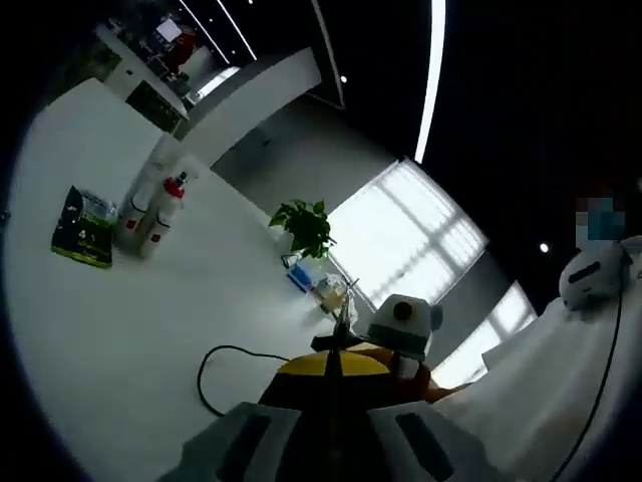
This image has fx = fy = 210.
spatial distance the surface at (417, 114) to the potted plant at (303, 225):
2.29 m.
closer to viewer the surface at (269, 205) vs the red cap at (174, 188):
The red cap at (174, 188).
real distance the red cap at (174, 188) to the surface at (342, 110):
3.56 m.
depth order the potted plant at (303, 225) vs the surface at (271, 327) - farther:
The potted plant at (303, 225).
less depth (the surface at (342, 110) vs the surface at (374, 301)):
The surface at (374, 301).
distance from camera to the surface at (328, 178):
2.75 m.
